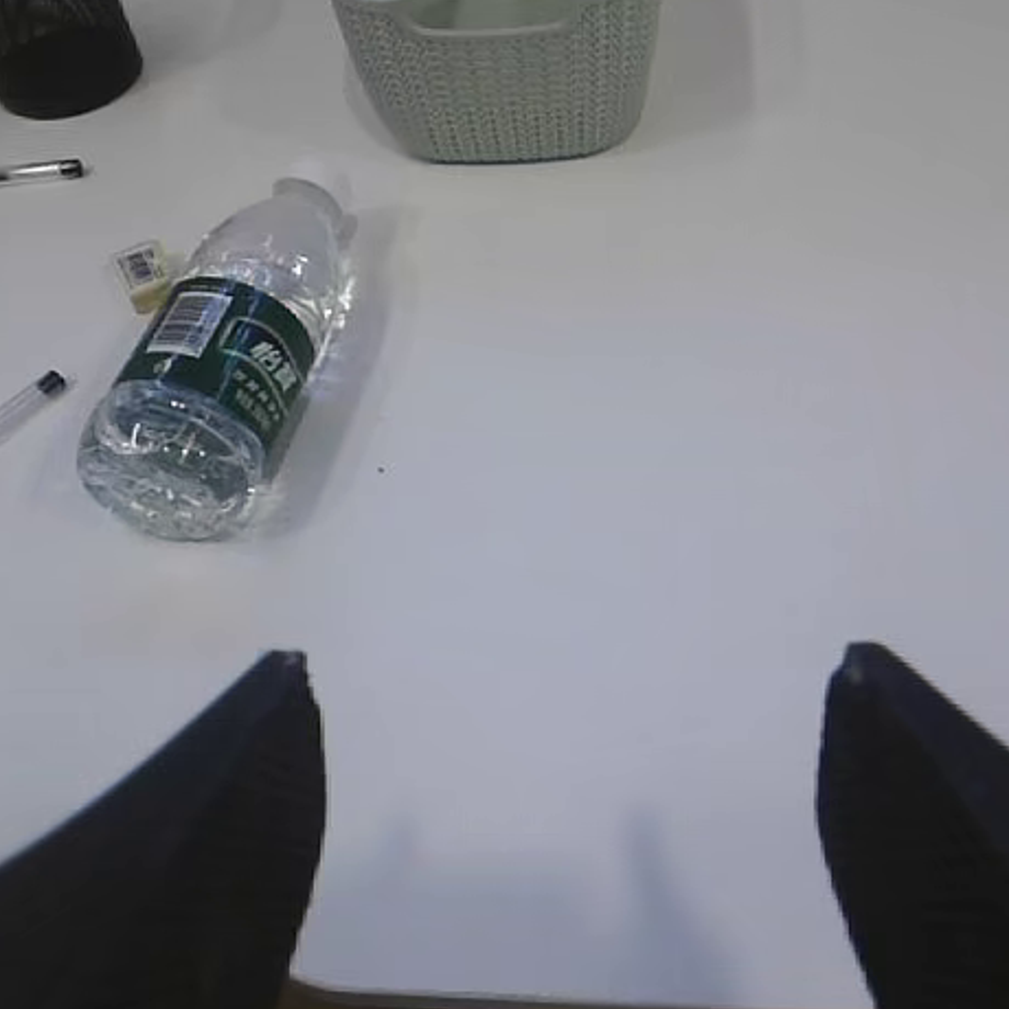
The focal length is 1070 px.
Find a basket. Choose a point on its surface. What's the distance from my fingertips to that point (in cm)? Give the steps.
Where the fingertips would meet: at (564, 676), depth: about 12.1 cm
Basket: at (494, 66), depth: about 47.7 cm
Forward = object depth - fingertip depth = 47.7 - 12.1 = 35.6 cm
Right of the fingertips: about -3.4 cm
Down from the fingertips: about -19.5 cm
Distance = sqrt(forward^2 + right^2 + down^2) = sqrt(35.6^2 + (-3.4)^2 + (-19.5)^2) = 40.7 cm
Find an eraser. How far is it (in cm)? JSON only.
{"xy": [143, 266], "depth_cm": 48.3}
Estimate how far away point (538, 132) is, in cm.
51.1
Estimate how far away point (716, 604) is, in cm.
37.2
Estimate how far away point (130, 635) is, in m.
0.380
